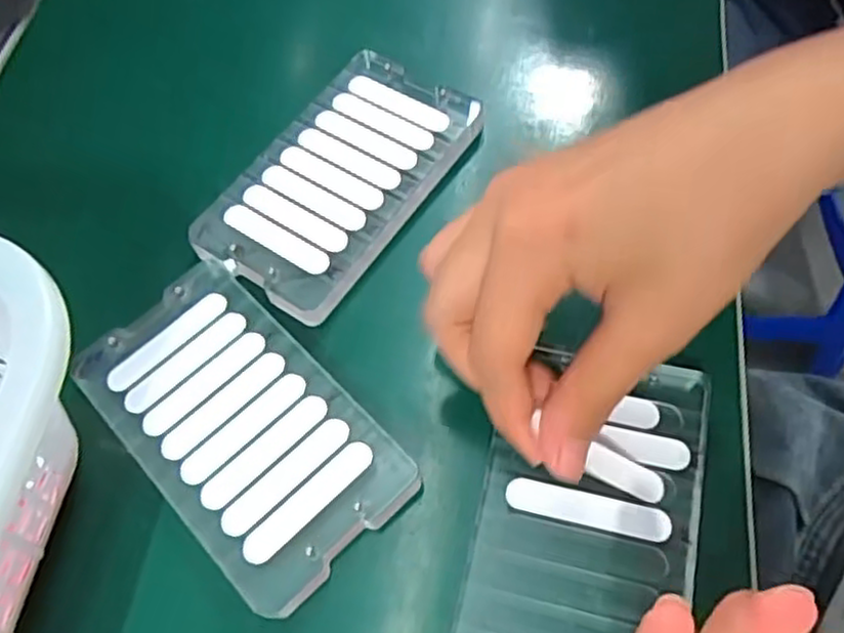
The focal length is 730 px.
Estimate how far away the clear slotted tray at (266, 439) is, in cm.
26.1
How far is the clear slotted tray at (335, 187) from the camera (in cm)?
31.0
